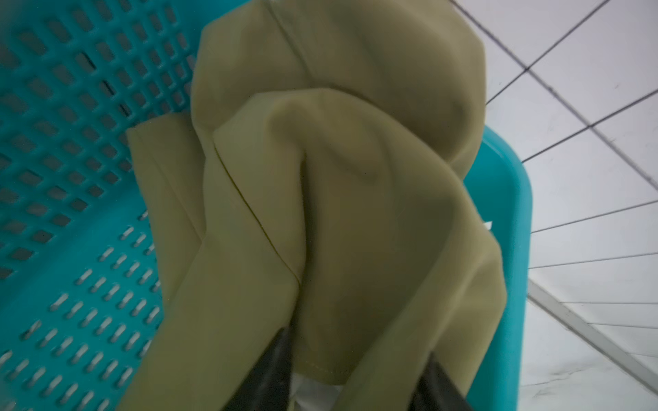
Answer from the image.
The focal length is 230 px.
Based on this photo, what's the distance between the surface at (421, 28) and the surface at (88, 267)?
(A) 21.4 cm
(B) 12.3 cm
A
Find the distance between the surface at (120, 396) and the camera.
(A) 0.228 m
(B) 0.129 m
B
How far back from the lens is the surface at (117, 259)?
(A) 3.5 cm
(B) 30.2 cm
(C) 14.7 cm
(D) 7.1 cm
C
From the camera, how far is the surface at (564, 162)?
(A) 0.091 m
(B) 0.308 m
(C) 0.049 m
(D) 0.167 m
D
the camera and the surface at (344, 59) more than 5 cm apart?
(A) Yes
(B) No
A
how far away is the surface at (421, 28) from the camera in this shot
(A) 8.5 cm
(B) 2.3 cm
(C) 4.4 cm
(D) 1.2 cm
A
